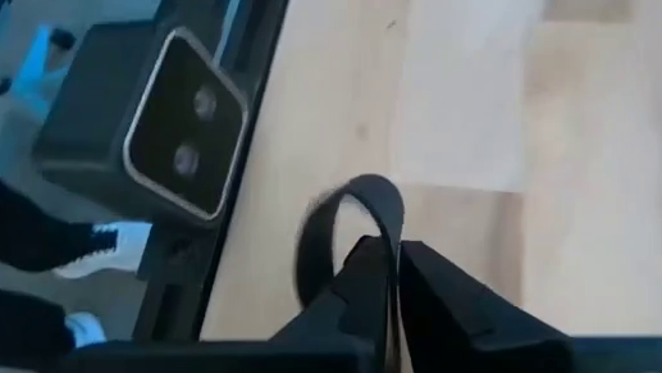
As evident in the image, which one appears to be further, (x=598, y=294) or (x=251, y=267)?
(x=251, y=267)

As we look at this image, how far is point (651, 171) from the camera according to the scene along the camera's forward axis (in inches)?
4.80

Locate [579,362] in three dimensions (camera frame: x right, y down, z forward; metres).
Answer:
(0.021, 0.015, 0.034)

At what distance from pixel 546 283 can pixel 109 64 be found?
130 millimetres

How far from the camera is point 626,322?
4.27 inches

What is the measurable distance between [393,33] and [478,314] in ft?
0.407

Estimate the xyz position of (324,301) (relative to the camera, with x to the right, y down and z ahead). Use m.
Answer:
(-0.001, 0.019, 0.070)

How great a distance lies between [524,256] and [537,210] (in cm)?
1.5

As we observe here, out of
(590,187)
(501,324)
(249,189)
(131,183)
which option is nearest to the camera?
(501,324)

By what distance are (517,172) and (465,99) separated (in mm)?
32

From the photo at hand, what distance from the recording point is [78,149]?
98mm

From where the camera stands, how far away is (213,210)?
12.7cm

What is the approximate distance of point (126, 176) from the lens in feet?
0.320

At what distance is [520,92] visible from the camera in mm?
140

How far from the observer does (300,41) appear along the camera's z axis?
167mm

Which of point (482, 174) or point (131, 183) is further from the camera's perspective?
point (482, 174)

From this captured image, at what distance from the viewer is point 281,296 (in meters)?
0.130
